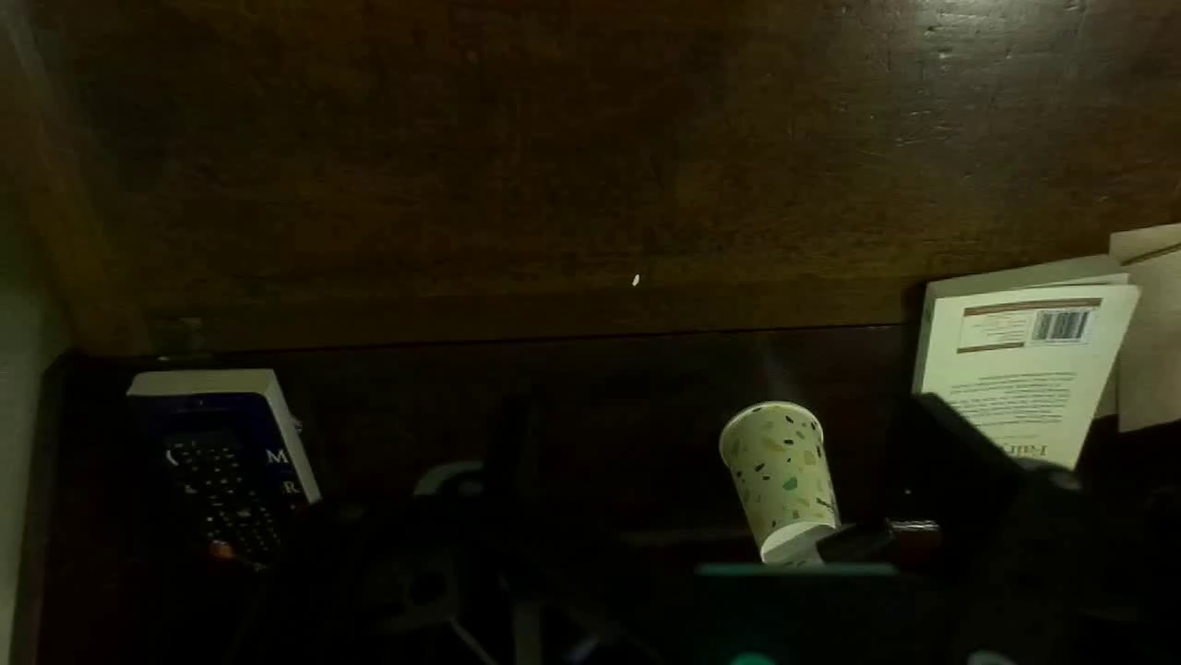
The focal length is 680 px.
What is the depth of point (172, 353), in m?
0.532
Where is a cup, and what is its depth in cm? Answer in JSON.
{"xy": [772, 437], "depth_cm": 52.2}
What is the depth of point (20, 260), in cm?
48.9
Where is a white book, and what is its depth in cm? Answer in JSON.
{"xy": [1022, 331], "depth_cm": 47.5}
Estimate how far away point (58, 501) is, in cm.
51.7
